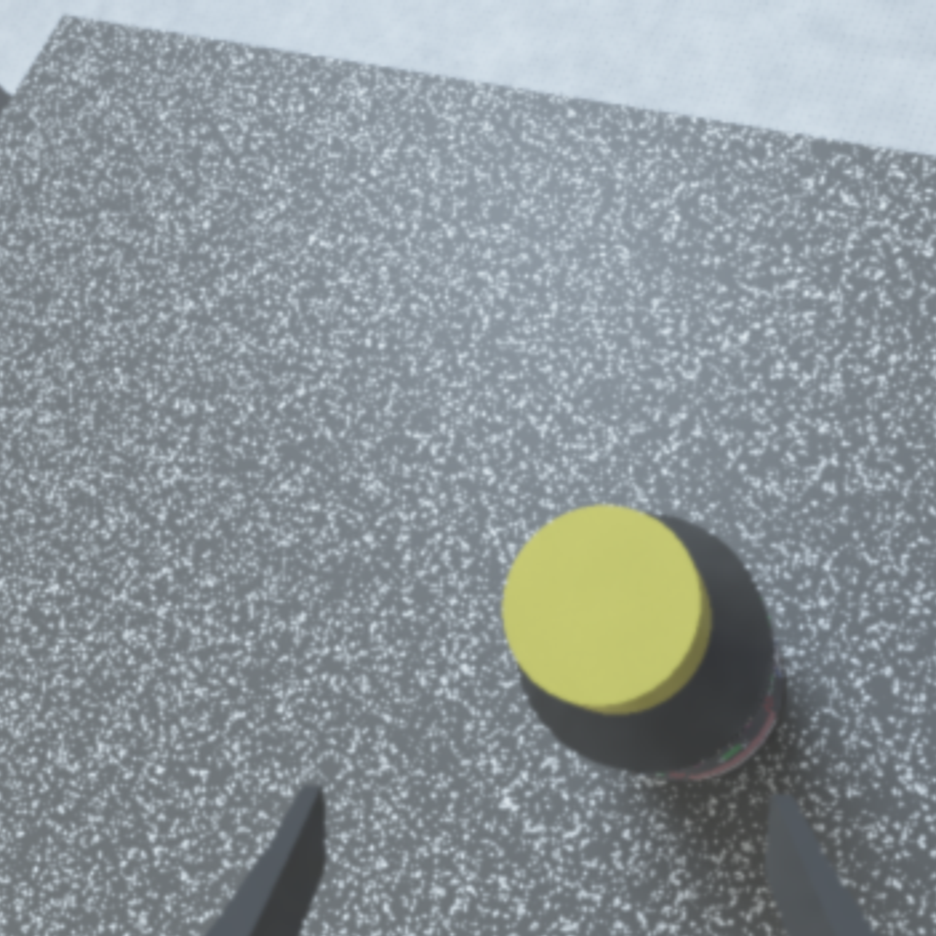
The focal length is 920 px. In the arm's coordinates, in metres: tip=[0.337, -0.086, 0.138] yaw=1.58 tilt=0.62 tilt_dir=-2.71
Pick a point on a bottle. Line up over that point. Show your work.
Bottle: pixel (644, 644)
Going straight down, the gripper lands at: (675, 818)
Offset right in the image ≈ 0.011 m, ignoring height (the point only appears left of the landing spot because of the viewpoint)
Offset up in the image ≈ 0.025 m
Image right, in the arm's axes = (cos(yaw), sin(yaw)) = (cos(1.58), sin(1.58)) = (-0.009, 1.000)
Image up, in the arm's axes = (-sin(yaw), cos(yaw)) = (-1.000, -0.009)
Move = offset right × image right + offset up × image up = 0.011 × (-0.009, 1.000) + 0.025 × (-1.000, -0.009) = (-0.025, 0.011) m
Goal = tip + move = (0.337, -0.086) + (-0.025, 0.011) = (0.312, -0.075) m
Length of the move = √((-0.025)² + 0.011²) = 0.027 m
Lined up before the move (within 0.02 m)? 0.027 ≥ 0.02, so no
